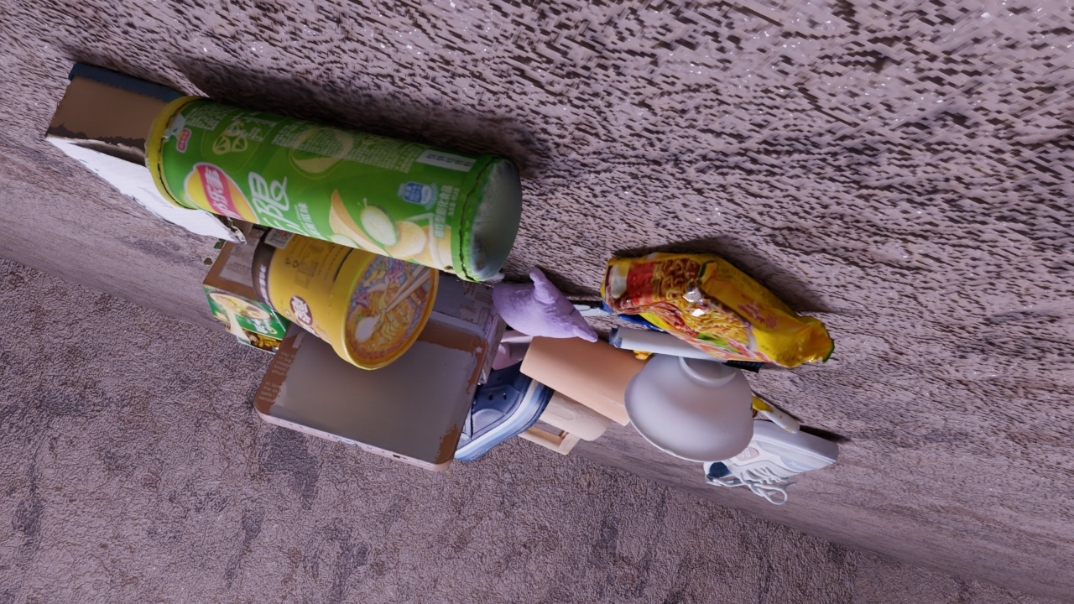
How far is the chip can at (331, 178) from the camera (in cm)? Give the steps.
Edges: (143, 151), (519, 227)
Physical size parallel to the image plane ≈ 22.5 cm
Size in pixels = √((519 - 143)² + (227 - 151)²) = 384 px
Focal length ≈ 770 px
Distance = focal length · physical size / size in pixels = 770 · 22.5 / 384 = 45.1 cm
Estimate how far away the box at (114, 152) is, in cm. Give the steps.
Edges: (53, 114), (245, 239)
Physical size parallel to the image plane ≈ 16.6 cm
Size in pixels = √((245 - 53)² + (239 - 114)²) = 229 px
Distance = focal length · physical size / size in pixels = 770 · 16.6 / 229 = 55.8 cm
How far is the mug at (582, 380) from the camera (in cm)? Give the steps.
Edges: (521, 362), (629, 418)
Physical size parallel to the image plane ≈ 12.5 cm
Size in pixels = √((629 - 521)² + (418 - 362)²) = 122 px
Distance = focal length · physical size / size in pixels = 770 · 12.5 / 122 = 78.9 cm
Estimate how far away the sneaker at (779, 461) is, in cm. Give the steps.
Edges: (705, 480), (838, 448)
Physical size parallel to the image plane ≈ 17.7 cm
Size in pixels = √((838 - 705)² + (480 - 448)²) = 137 px
Distance = focal length · physical size / size in pixels = 770 · 17.7 / 137 = 99.5 cm
